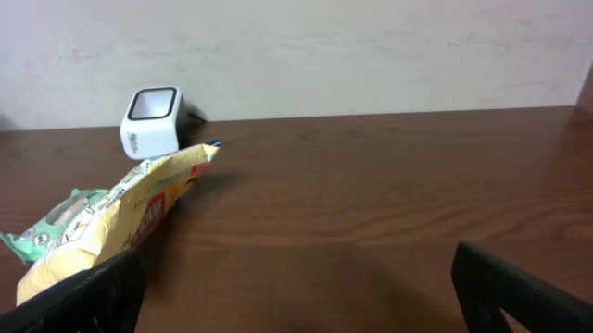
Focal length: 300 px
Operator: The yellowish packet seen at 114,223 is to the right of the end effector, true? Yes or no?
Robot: no
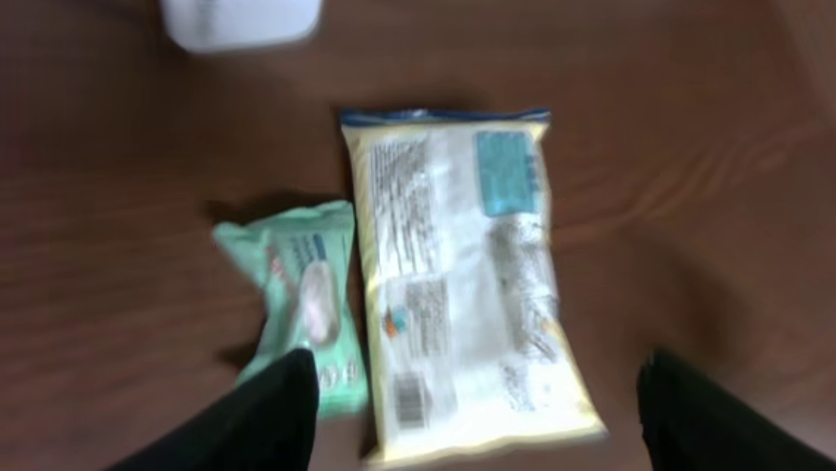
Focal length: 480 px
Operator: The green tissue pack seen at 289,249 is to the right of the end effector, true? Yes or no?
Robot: no
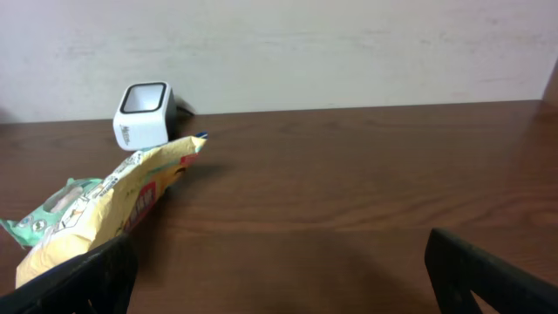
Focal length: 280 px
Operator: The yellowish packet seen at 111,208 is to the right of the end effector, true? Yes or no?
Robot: no
